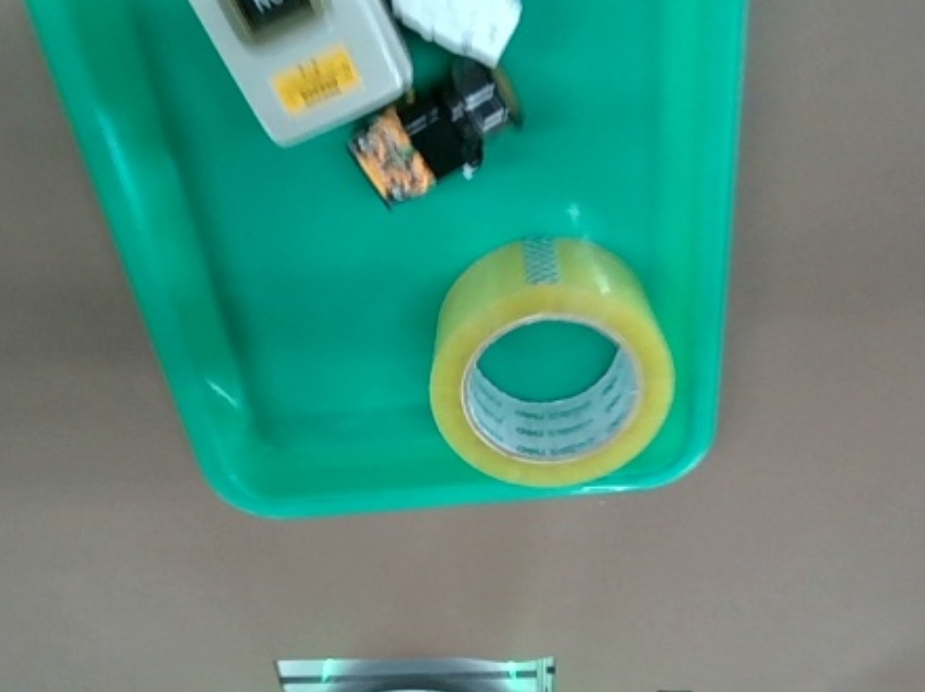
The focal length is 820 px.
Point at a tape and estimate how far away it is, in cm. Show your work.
Pixel: (569, 441)
Edge pixels: (552, 240), (552, 485)
Apparent size = 485 - 240 = 245 px
True size ~ 11.8 cm
Distance from the camera = focal length * true size / apparent size = 820 * 11.8 / 245 = 39.5 cm
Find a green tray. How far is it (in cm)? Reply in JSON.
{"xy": [288, 294], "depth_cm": 39.4}
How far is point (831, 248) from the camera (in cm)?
38.0
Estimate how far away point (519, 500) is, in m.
0.47
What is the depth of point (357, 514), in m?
0.48
